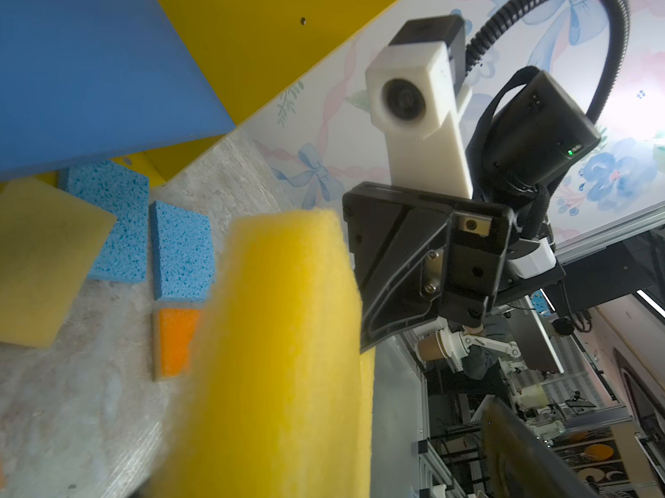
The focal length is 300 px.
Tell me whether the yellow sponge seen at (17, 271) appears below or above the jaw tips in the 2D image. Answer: In the 2D image, the yellow sponge seen at (17, 271) is above the jaw tips.
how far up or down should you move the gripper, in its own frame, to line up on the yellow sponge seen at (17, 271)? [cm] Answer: Move 3.0 centimeters down.
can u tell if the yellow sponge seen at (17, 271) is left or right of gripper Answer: Confirmed: left.
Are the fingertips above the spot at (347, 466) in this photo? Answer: Yes.
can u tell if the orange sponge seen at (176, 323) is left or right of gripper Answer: Confirmed: left.
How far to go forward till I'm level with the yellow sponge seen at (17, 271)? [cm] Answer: 13.6 centimeters more.
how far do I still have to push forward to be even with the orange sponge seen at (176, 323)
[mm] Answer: Looks like 198 millimeters.
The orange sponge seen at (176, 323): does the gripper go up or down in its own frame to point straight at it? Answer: It's down.
